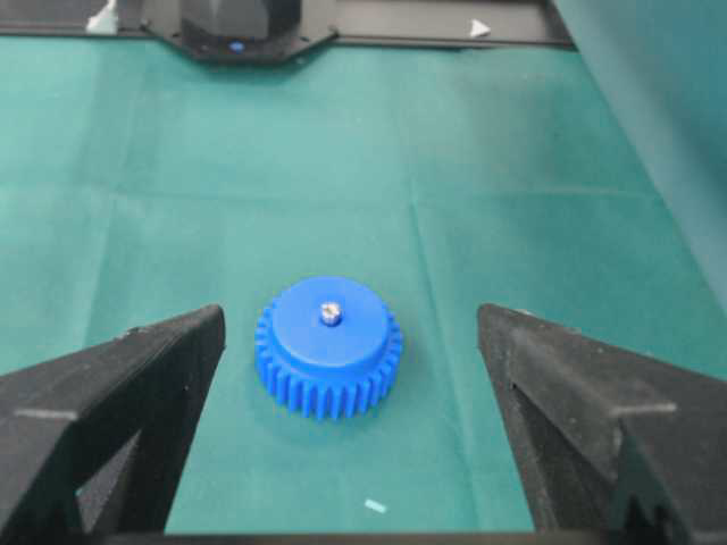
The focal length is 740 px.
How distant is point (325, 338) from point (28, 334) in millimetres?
189

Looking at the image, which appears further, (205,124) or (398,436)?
(205,124)

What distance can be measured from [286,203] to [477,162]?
0.17m

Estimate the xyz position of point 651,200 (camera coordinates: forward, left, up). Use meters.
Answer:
(0.621, -0.246, 0.070)

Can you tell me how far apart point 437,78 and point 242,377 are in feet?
1.27

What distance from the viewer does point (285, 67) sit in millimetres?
696

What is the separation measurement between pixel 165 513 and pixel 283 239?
1.402 ft

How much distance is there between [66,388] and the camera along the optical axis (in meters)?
0.10

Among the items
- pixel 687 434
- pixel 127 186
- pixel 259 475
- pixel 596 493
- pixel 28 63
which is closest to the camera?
pixel 687 434

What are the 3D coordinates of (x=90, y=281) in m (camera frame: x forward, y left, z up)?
(0.498, 0.181, 0.001)

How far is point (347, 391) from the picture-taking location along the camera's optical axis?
0.43 metres

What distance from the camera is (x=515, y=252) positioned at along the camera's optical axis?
561mm

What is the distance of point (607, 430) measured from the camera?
10.2cm

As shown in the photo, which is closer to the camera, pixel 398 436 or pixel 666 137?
pixel 398 436

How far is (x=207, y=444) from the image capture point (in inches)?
16.83

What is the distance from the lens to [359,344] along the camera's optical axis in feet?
1.44

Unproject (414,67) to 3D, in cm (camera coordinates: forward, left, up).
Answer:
(72.1, -5.4, 21.1)

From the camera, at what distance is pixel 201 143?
609mm

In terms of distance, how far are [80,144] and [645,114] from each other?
47.7 cm

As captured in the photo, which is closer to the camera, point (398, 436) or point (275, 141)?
point (398, 436)

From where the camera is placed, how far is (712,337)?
0.52 m

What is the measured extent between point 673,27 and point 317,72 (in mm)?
310

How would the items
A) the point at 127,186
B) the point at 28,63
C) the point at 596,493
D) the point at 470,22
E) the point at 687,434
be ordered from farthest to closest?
the point at 470,22 → the point at 28,63 → the point at 127,186 → the point at 596,493 → the point at 687,434
